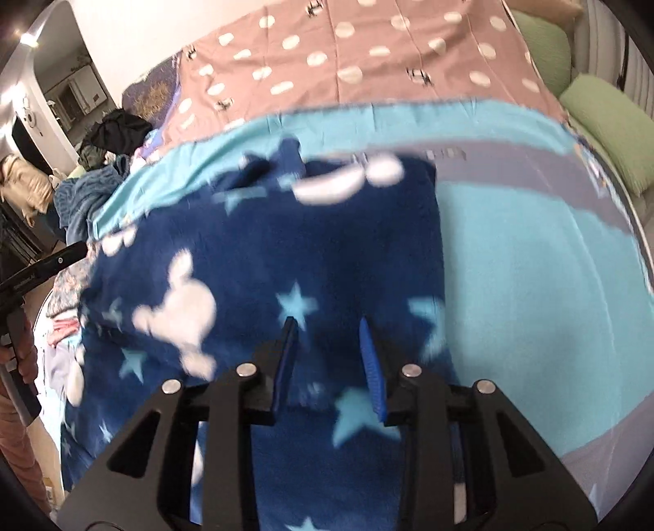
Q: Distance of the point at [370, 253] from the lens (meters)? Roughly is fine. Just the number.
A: 0.15
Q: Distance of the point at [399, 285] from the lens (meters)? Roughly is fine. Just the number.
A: 0.14
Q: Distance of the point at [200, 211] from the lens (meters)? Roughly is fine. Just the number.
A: 0.20
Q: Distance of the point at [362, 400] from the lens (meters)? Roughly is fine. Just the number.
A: 0.12
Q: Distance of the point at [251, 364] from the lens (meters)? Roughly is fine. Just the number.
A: 0.08
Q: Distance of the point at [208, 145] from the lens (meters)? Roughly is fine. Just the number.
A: 0.56
